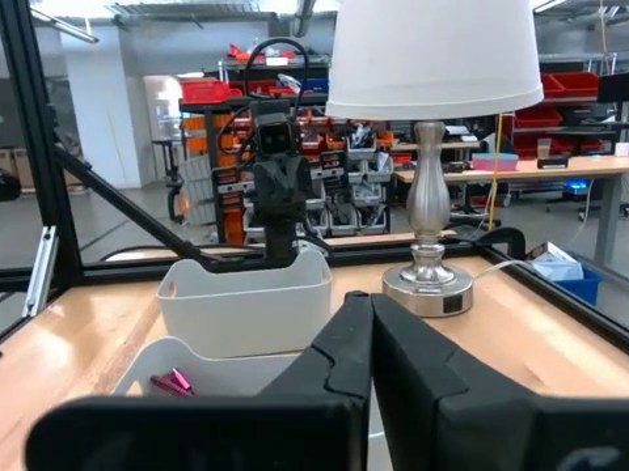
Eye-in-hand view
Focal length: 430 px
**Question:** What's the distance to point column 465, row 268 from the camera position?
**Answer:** Roughly 70.2 cm.

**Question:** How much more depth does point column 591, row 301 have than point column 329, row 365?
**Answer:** Estimated 208.7 cm.

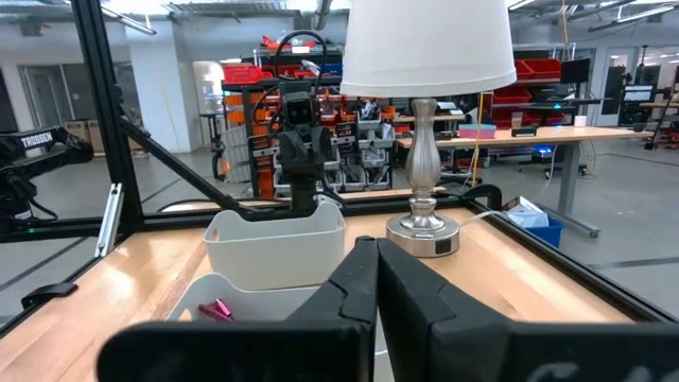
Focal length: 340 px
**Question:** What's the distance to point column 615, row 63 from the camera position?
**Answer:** Roughly 451.4 cm.

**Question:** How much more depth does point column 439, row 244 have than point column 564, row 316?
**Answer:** Estimated 15.1 cm.

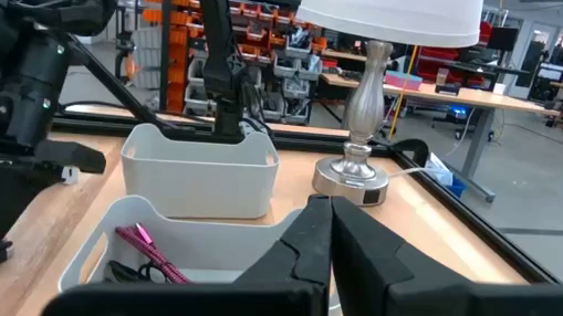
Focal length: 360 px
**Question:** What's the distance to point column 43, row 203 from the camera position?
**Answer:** Roughly 44.8 cm.

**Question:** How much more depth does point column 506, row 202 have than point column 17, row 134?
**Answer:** Estimated 237.0 cm.

